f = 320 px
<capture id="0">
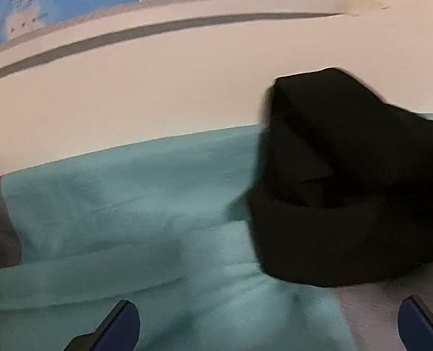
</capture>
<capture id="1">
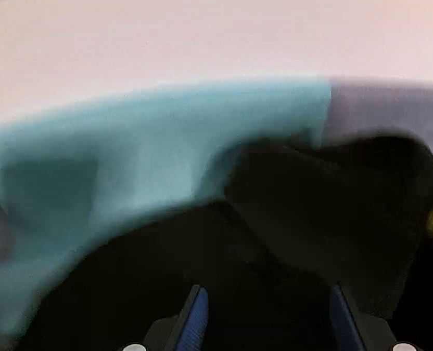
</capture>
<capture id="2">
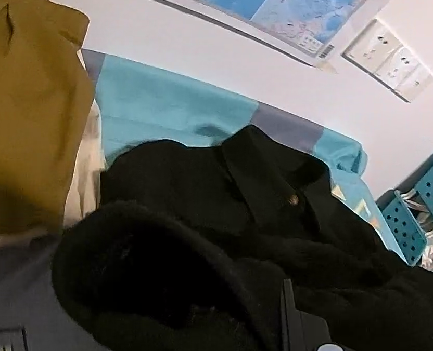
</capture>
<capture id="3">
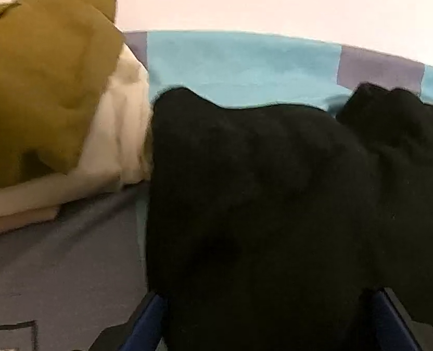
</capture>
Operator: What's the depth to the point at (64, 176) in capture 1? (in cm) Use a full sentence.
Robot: The z-distance from the camera to the point at (64, 176) in capture 1 is 18.3 cm.
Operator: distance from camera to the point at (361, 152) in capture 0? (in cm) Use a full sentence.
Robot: From where the picture was taken, the point at (361, 152) in capture 0 is about 18.6 cm away.
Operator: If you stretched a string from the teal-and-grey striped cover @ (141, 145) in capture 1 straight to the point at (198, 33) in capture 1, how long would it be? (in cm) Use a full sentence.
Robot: The teal-and-grey striped cover @ (141, 145) in capture 1 and the point at (198, 33) in capture 1 sit about 7.5 cm from each other.
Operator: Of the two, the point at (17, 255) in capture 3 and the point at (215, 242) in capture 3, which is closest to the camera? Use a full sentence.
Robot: Looking at the point at (17, 255) in capture 3 and the point at (215, 242) in capture 3, what sits nearer the lens is the point at (215, 242) in capture 3.
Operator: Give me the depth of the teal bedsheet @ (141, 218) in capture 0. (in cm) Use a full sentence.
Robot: Seen from the camera, the teal bedsheet @ (141, 218) in capture 0 lies at a depth of 25.0 cm.
